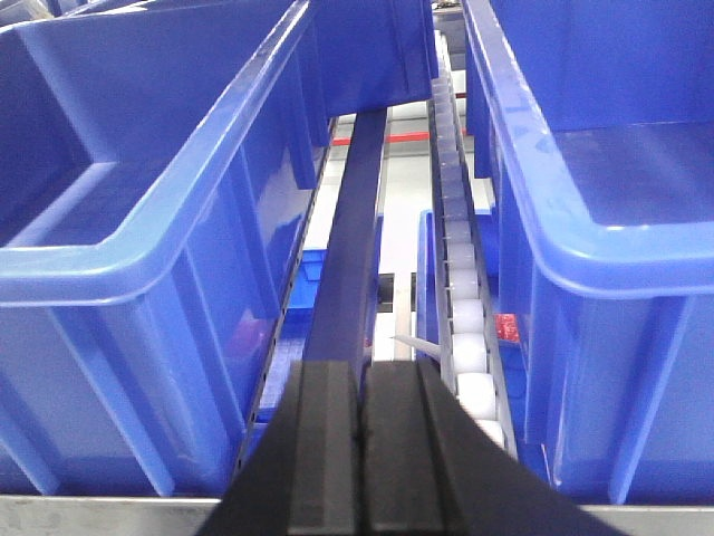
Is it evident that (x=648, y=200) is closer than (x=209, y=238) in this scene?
No

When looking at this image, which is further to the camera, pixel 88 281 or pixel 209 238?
pixel 209 238

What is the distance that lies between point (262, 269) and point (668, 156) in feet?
1.410

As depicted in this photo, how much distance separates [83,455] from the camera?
281mm

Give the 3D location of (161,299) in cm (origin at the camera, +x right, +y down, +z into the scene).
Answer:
(-7.9, 2.0, 22.7)

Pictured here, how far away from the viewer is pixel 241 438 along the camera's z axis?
31.7 centimetres

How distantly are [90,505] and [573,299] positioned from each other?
0.843 feet

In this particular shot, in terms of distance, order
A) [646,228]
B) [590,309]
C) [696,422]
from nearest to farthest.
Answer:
1. [646,228]
2. [590,309]
3. [696,422]

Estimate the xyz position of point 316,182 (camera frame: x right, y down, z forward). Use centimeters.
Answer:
(-4.1, -7.1, 57.5)

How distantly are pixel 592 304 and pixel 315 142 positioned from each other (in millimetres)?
447

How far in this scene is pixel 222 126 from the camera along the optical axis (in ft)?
0.938

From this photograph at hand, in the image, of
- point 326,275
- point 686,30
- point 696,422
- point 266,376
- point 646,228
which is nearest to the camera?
point 646,228

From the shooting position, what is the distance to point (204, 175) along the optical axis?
0.822 ft

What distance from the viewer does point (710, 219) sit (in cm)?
46.6

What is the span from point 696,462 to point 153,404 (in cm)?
24.1

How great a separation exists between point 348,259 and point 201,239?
18.3cm

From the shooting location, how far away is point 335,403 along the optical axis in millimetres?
97

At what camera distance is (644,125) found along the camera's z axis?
0.602 metres

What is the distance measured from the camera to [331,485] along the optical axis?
0.077m

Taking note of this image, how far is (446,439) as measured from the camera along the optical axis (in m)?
0.084

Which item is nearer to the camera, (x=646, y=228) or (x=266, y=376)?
(x=646, y=228)

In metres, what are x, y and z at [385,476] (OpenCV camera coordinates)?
(0.004, 0.033, 0.081)

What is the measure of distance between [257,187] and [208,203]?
3.91 inches
